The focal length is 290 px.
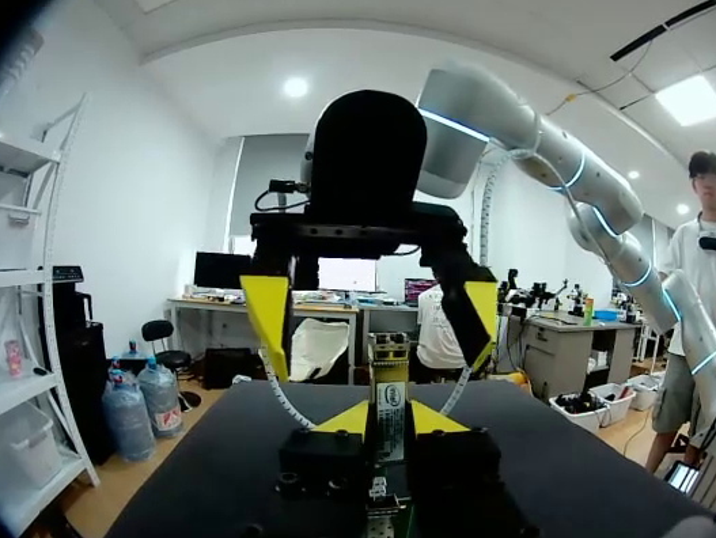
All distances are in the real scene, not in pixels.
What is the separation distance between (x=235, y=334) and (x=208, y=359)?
20.54 inches

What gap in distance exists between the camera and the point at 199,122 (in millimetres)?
2436

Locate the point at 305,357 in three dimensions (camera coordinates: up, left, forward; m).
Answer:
(-0.599, 0.371, 1.868)

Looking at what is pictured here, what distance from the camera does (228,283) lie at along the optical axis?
265.9 centimetres

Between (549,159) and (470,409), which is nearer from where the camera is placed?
(549,159)

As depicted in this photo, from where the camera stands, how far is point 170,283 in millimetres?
2248

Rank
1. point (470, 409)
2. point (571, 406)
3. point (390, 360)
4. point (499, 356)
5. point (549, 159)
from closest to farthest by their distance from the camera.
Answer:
point (390, 360)
point (549, 159)
point (470, 409)
point (571, 406)
point (499, 356)

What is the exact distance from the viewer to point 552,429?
1.179ft

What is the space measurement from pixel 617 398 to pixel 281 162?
12.928ft

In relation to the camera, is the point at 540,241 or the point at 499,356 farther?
the point at 540,241

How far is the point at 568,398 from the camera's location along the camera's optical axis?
138.4 centimetres

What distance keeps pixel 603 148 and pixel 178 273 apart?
14.571 ft

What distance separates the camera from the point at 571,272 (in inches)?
113.70

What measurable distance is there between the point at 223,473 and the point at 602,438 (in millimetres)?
2120

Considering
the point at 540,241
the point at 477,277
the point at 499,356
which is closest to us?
the point at 477,277

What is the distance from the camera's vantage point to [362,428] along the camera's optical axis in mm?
86

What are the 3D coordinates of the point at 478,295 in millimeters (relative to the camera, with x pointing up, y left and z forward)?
(-13, -62, 138)

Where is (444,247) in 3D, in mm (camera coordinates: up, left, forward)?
(14, -53, 170)

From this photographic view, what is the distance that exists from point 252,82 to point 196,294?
2.03 meters

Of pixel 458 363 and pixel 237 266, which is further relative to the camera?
pixel 237 266

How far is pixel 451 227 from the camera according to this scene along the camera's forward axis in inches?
6.94

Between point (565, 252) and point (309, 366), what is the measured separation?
10.702ft

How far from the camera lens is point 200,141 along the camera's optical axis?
8.341 feet
